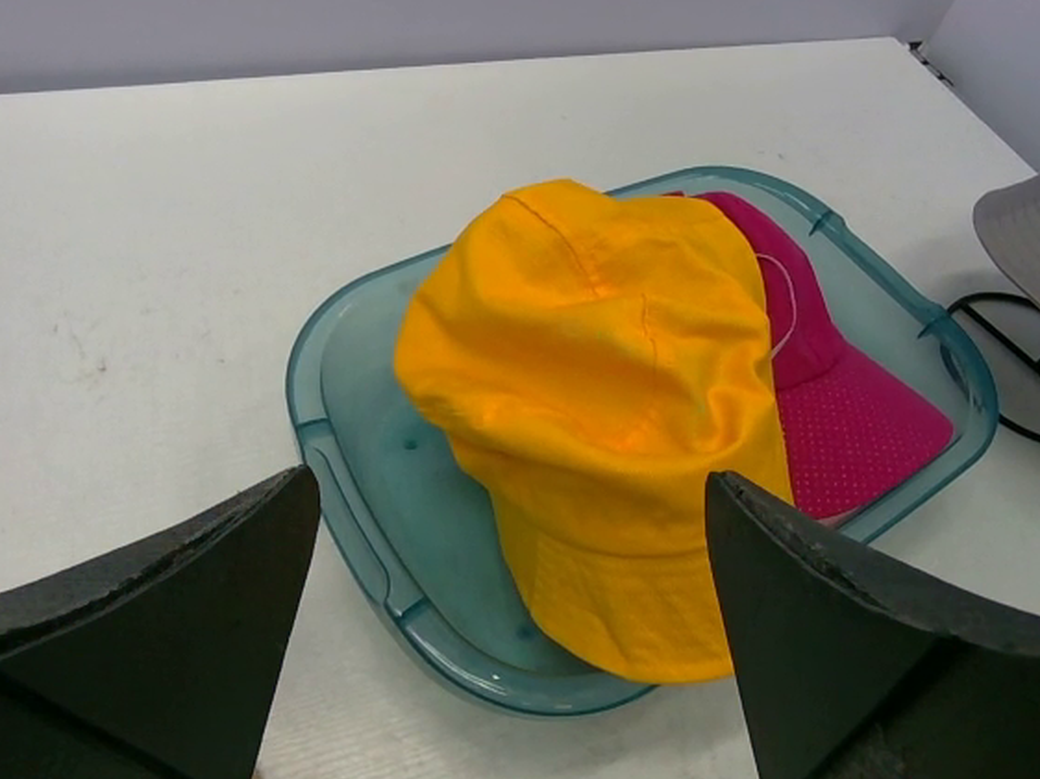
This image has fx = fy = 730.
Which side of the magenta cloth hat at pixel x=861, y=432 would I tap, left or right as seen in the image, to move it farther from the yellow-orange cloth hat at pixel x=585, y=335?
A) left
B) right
A
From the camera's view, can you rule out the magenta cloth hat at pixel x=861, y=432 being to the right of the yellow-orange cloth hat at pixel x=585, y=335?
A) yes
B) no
B
